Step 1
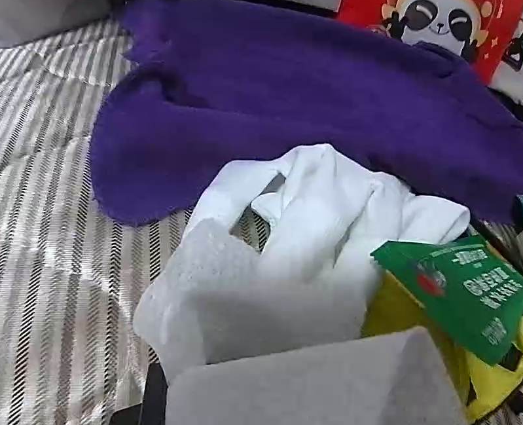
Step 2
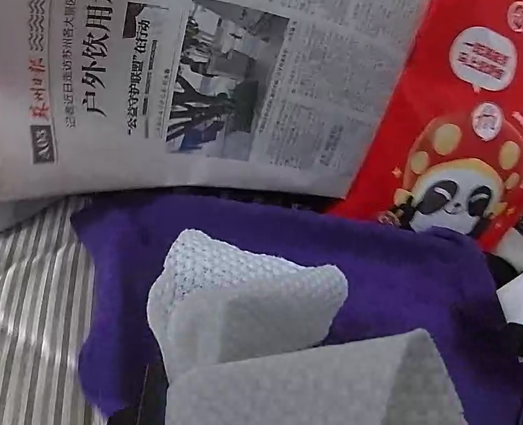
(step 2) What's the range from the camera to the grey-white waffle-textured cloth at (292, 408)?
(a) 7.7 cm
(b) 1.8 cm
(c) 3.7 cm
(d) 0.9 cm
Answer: (a) 7.7 cm
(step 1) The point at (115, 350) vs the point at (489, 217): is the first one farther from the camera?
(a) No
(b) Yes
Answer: (a) No
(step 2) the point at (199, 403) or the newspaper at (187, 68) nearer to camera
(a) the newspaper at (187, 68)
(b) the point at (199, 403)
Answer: (b) the point at (199, 403)
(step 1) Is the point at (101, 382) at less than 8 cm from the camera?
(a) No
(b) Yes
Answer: (a) No
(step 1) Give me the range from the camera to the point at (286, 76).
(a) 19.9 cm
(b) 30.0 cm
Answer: (b) 30.0 cm
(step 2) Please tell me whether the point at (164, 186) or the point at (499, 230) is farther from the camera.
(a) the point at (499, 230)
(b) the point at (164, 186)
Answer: (a) the point at (499, 230)
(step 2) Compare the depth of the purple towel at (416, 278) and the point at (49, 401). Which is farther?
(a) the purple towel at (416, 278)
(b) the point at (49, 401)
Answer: (a) the purple towel at (416, 278)
